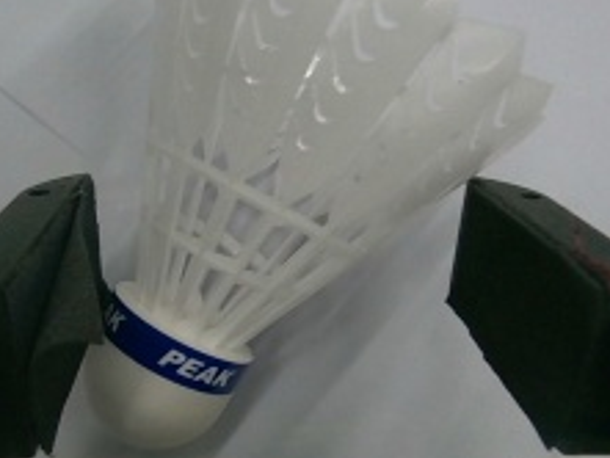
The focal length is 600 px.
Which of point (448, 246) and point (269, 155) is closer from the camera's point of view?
point (269, 155)

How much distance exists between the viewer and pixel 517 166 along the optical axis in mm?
132

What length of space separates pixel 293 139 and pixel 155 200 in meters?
0.023

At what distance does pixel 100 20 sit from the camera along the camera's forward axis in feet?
0.378

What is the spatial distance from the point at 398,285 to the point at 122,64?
0.069 metres

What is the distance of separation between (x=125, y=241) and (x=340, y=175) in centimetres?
5.3

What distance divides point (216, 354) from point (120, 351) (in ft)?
0.045

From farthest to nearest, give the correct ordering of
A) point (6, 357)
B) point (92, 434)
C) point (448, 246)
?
point (448, 246)
point (92, 434)
point (6, 357)

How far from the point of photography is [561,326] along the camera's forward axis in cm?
7.6

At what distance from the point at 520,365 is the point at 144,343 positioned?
0.169 feet

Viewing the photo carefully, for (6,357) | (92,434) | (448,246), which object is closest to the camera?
(6,357)

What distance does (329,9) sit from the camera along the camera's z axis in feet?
0.222

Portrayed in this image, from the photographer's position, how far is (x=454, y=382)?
0.396 feet

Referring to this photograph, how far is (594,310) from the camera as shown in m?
0.071

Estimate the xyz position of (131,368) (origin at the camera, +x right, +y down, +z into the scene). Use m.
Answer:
(-0.024, 0.019, 0.081)

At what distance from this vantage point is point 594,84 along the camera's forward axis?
5.48 inches

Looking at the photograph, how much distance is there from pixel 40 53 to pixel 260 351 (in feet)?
0.233

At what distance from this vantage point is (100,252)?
0.347 feet

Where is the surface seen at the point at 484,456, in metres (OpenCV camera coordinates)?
(0.035, 0.045, 0.120)

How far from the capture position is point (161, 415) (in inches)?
3.40

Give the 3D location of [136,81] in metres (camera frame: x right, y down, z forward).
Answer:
(-0.033, -0.029, 0.115)

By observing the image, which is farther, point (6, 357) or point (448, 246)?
point (448, 246)

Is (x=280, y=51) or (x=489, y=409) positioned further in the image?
(x=489, y=409)
